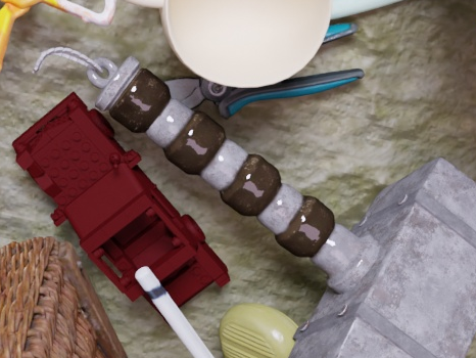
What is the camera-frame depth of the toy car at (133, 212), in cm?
63.5
